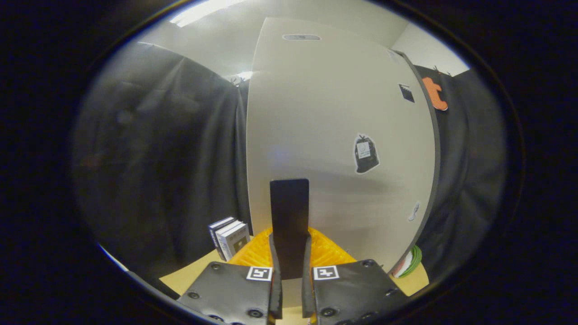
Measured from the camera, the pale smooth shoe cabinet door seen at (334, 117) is 0.135 meters away.
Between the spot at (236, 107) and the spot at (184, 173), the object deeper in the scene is the spot at (236, 107).
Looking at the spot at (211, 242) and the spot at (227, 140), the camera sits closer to the spot at (211, 242).
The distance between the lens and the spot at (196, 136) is 0.605 meters.
